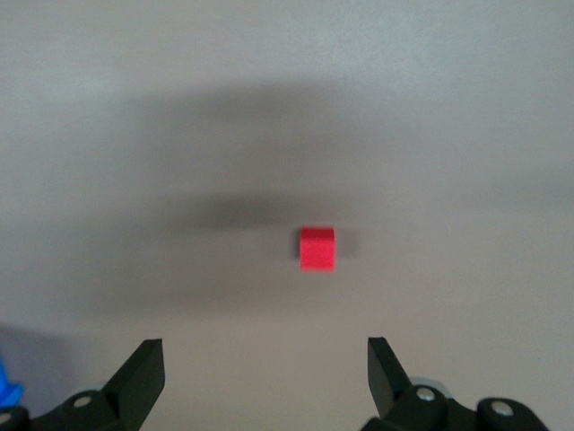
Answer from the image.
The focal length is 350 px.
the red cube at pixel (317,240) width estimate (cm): 3.6
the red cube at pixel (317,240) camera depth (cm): 36.0
